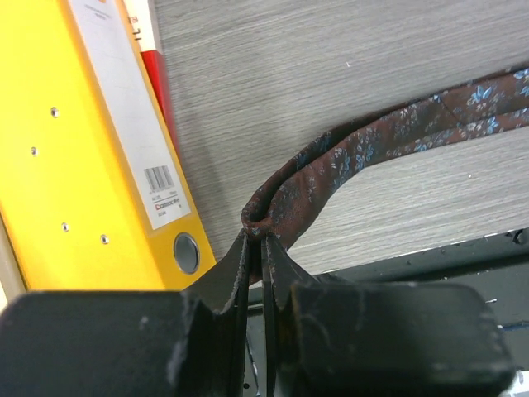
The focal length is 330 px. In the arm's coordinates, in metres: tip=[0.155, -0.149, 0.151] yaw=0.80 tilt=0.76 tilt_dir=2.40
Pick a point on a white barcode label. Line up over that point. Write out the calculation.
White barcode label: pixel (102, 28)
Where the gripper would land: (263, 202)
Error right in the picture ≈ -0.103 m
Error up in the picture ≈ 0.122 m
Picture right, in the arm's axes = (cos(yaw), sin(yaw)) = (cos(0.80), sin(0.80)) = (0.697, 0.717)
Picture up, in the arm's axes = (-sin(yaw), cos(yaw)) = (-0.717, 0.697)
Move = error right * picture right + error up * picture up = -0.103 * (0.697, 0.717) + 0.122 * (-0.717, 0.697) = (-0.159, 0.011) m
Target = tip + move = (0.155, -0.149) + (-0.159, 0.011) = (-0.004, -0.138) m
Distance to move = sqrt((-0.159)^2 + 0.011^2) = 0.159 m
Lined up before moving (within 0.02 m)? 0.159 >= 0.02, so no
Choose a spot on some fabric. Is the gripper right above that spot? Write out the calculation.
Fabric: pixel (489, 105)
Where the gripper would land: (263, 202)
Error right in the picture ≈ 0.185 m
Error up in the picture ≈ 0.081 m
Picture right, in the arm's axes = (cos(yaw), sin(yaw)) = (cos(0.80), sin(0.80)) = (0.697, 0.717)
Picture up, in the arm's axes = (-sin(yaw), cos(yaw)) = (-0.717, 0.697)
Move = error right * picture right + error up * picture up = 0.185 * (0.697, 0.717) + 0.081 * (-0.717, 0.697) = (0.071, 0.189) m
Target = tip + move = (0.155, -0.149) + (0.071, 0.189) = (0.226, 0.040) m
Distance to move = sqrt(0.071^2 + 0.189^2) = 0.202 m
Lined up (within 0.02 m)? 0.202 >= 0.02, so no
